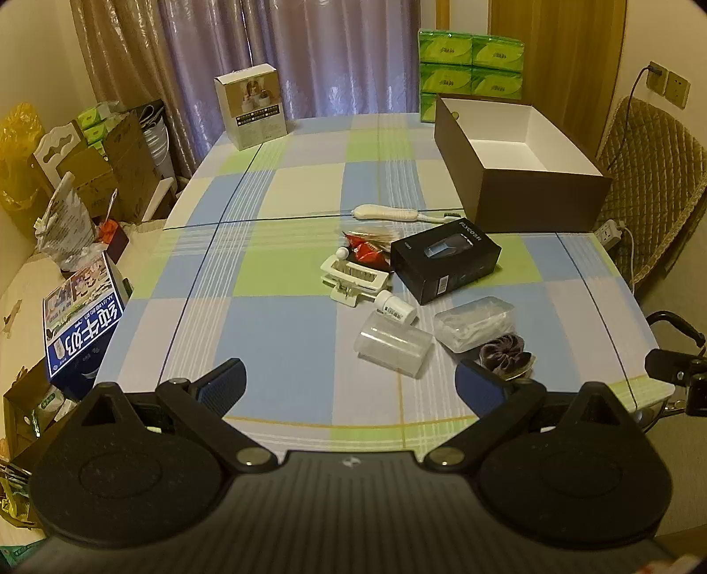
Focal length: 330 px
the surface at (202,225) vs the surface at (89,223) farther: The surface at (89,223).
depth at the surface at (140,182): 117.9 centimeters.
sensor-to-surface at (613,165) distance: 75.0 centimeters.
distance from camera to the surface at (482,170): 41.1 centimeters.
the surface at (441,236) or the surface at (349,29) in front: The surface at (441,236).
